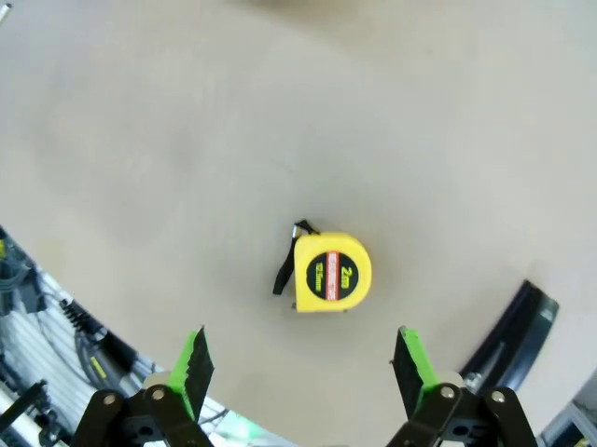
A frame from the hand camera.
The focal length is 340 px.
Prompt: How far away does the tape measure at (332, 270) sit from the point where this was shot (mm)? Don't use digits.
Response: two hundred forty-six millimetres

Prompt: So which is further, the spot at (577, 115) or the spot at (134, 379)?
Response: the spot at (134, 379)

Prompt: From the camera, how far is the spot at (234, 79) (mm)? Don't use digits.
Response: two hundred forty-eight millimetres

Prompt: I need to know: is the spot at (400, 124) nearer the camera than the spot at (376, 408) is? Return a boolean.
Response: true

